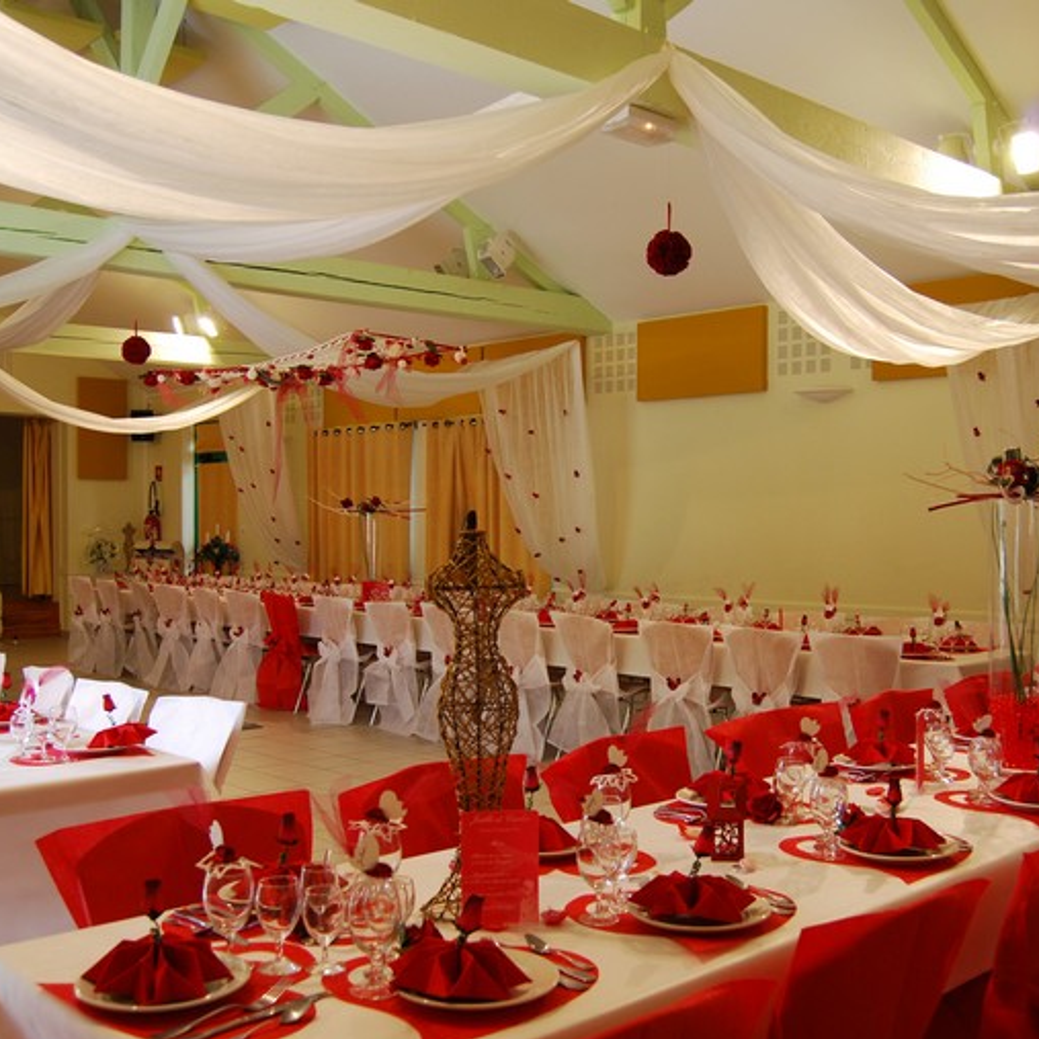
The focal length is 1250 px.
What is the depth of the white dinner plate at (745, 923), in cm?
241.4
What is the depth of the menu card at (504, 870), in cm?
238.1
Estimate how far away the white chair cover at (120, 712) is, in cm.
491.4
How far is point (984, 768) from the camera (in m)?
3.535
